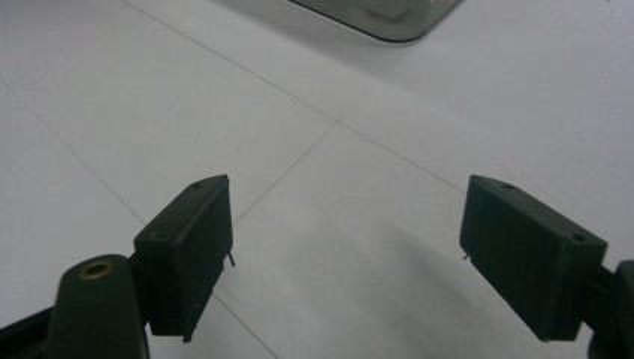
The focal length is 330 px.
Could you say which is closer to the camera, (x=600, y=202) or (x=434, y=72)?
(x=600, y=202)

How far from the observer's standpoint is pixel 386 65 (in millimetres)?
180

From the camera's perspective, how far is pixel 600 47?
0.177m

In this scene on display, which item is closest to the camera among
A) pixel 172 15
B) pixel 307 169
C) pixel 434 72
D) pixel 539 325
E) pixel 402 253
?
pixel 539 325

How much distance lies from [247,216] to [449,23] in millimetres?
166

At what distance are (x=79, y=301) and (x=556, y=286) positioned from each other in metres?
0.088

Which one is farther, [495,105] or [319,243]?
[495,105]

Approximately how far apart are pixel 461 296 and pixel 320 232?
0.185 ft

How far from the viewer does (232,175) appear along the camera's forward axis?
148 millimetres

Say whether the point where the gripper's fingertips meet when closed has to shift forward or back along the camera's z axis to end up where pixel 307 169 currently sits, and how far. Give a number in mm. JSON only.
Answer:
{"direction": "forward", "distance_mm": 35}

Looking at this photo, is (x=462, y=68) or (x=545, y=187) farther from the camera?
(x=462, y=68)

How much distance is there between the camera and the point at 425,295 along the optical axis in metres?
0.117

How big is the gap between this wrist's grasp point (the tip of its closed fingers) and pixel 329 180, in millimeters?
32

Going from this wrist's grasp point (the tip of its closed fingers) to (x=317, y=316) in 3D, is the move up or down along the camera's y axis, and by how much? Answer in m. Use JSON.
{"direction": "down", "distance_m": 0.042}

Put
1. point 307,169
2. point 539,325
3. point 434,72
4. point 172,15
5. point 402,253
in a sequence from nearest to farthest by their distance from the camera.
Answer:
point 539,325 < point 402,253 < point 307,169 < point 434,72 < point 172,15

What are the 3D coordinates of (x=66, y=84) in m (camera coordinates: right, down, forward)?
(-0.146, -0.055, 0.189)

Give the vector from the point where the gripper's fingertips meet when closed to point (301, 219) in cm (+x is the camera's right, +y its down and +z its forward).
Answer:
(-1.5, 1.0, 2.2)

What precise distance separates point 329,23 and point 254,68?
0.189 ft

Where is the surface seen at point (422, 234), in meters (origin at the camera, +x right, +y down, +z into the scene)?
(0.042, 0.022, 0.128)

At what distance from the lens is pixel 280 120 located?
164mm

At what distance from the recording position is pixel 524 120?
0.154 m

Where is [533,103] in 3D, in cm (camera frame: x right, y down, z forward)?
(10.7, -3.7, 15.9)

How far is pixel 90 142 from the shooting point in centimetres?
16.4

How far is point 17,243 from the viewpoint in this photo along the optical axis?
0.138 m

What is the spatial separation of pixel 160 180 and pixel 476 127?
0.492ft

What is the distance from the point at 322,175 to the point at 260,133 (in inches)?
1.54

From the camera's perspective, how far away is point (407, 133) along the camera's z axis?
0.154 metres
